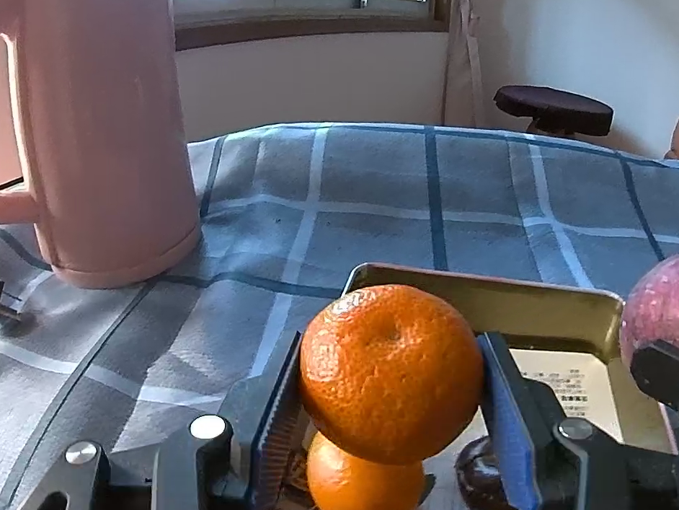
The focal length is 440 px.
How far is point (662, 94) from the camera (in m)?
2.07
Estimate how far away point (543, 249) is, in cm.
33.7
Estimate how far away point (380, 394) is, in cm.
9.0
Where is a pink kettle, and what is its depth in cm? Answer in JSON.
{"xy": [108, 200], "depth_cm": 25.6}
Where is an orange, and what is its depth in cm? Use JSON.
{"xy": [388, 363], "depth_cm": 9.4}
